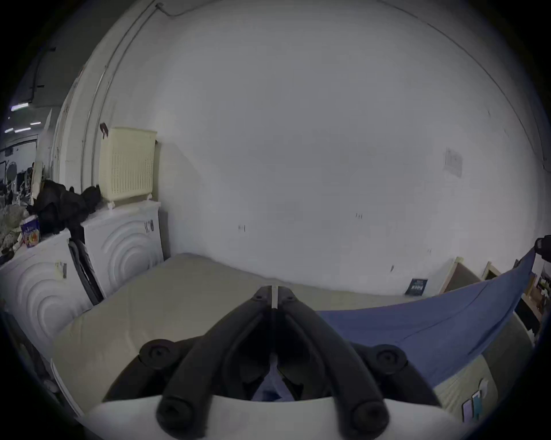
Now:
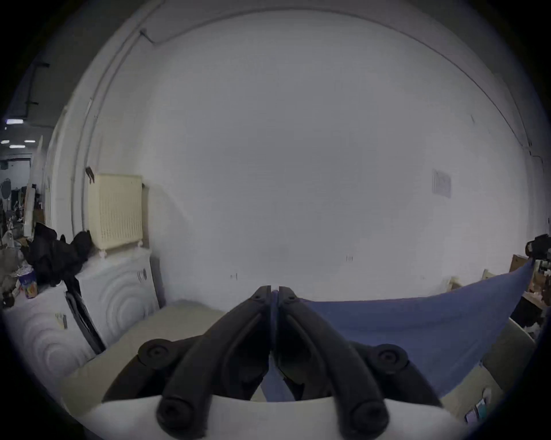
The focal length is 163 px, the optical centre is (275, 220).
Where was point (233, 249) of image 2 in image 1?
[242, 199]
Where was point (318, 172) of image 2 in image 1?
[332, 129]
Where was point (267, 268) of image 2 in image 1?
[276, 220]
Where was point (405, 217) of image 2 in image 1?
[415, 184]
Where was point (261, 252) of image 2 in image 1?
[270, 203]
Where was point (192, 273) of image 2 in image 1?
[200, 225]
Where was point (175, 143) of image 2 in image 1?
[191, 100]
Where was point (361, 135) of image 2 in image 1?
[375, 100]
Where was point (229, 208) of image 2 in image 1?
[242, 159]
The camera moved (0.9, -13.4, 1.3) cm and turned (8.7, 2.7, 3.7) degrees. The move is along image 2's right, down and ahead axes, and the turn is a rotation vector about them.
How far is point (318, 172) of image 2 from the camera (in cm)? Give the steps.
Same point in image 1: (332, 129)
Lens distortion: too large to triangulate
Estimated depth ≈ 80.4 cm
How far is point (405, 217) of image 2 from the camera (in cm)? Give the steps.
Same point in image 1: (415, 184)
Lens distortion: too large to triangulate
Estimated depth ≈ 75.3 cm
